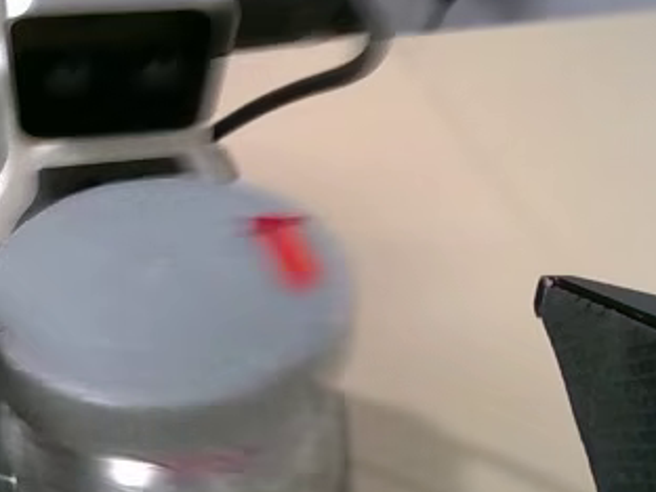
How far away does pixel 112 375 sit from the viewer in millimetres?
89

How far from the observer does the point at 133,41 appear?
5.97 inches

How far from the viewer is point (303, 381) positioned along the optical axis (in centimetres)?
9.5

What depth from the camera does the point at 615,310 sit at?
3.64 inches

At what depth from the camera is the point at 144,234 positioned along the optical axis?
0.113m

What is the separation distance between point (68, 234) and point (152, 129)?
0.065 m

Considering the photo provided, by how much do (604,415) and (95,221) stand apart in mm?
70

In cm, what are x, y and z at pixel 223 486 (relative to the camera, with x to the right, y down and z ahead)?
(-1.2, 2.8, 9.6)

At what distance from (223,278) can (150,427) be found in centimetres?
2.4

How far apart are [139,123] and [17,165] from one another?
0.028 m

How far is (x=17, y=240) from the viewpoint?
11.6 cm

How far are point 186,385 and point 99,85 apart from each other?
9.0cm

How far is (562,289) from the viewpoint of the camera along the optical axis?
0.340 feet

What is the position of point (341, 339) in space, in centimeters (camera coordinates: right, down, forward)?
(0.1, 1.1, 10.3)

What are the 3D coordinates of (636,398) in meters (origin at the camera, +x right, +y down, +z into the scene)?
(0.030, 0.015, 0.088)

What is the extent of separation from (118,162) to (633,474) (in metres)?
0.125

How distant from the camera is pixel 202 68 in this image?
16.5cm

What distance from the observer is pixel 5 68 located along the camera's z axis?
0.150 metres
